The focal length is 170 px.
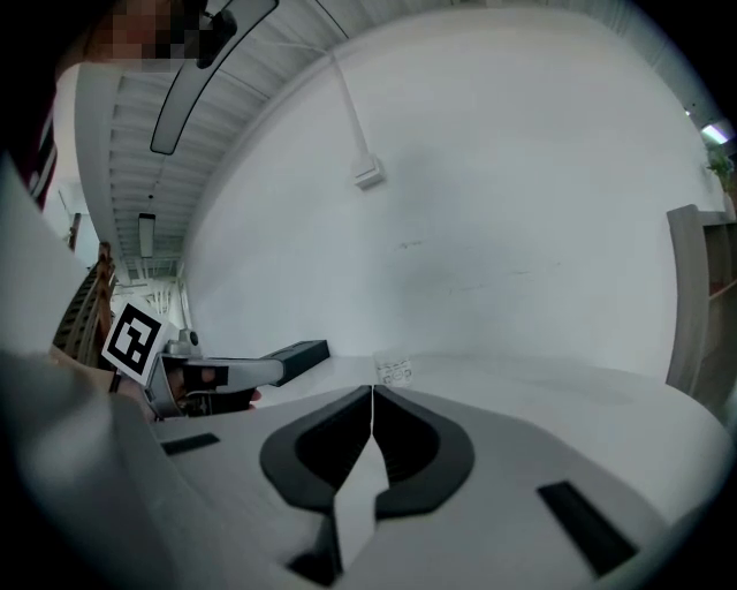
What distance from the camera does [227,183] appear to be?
1010mm

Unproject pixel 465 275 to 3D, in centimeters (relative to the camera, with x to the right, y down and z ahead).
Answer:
(24.6, -5.6, 41.3)

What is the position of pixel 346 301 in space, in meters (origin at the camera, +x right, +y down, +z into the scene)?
(-0.083, 0.013, 0.588)

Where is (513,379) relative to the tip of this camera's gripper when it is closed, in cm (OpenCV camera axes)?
(28.5, 10.7, 15.6)

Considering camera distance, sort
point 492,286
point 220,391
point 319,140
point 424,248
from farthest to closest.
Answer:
point 319,140, point 424,248, point 492,286, point 220,391

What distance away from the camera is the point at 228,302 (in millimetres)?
1057

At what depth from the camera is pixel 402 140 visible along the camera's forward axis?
1.426 ft

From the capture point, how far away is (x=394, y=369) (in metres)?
0.324

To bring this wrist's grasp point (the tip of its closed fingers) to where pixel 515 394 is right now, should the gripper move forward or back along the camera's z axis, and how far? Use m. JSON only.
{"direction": "forward", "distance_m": 0.114}

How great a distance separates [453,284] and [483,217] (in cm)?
19.2

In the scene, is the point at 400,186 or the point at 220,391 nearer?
the point at 220,391

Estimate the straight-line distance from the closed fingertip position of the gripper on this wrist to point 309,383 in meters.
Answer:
0.424

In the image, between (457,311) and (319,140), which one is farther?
(319,140)

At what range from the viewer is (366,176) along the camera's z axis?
1.510ft

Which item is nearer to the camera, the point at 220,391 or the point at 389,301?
the point at 220,391

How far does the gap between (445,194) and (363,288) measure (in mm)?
367

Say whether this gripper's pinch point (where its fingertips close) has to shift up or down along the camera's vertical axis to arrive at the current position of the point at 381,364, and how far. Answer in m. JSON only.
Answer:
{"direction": "down", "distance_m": 0.078}

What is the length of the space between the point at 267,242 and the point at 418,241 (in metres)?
0.720

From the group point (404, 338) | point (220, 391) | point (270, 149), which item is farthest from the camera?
point (270, 149)

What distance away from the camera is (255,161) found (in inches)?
31.65

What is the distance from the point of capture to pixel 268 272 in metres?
0.776

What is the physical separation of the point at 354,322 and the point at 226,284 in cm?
111.9

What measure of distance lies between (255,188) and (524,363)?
1384 mm

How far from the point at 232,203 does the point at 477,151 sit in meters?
1.450

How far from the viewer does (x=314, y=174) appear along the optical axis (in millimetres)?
598

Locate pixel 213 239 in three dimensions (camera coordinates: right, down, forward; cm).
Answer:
(-135.6, -50.7, 115.4)

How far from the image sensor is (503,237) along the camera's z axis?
358 millimetres
